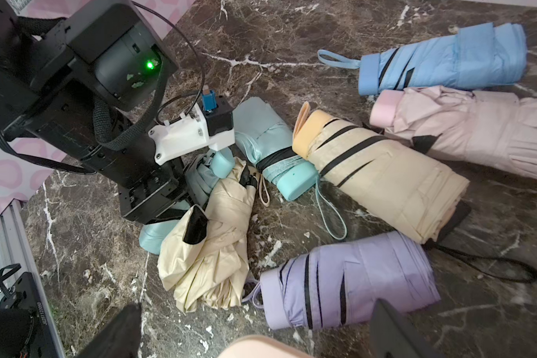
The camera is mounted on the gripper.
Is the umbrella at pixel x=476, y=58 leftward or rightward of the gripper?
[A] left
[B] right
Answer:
[B]
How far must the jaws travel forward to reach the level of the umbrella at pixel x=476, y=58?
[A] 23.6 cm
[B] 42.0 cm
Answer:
[A]
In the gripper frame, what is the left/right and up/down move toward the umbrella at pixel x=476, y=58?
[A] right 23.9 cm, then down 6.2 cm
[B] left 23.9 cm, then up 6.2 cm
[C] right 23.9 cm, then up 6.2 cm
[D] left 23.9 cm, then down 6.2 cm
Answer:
[C]
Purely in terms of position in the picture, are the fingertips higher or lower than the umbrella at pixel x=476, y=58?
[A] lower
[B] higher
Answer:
[A]
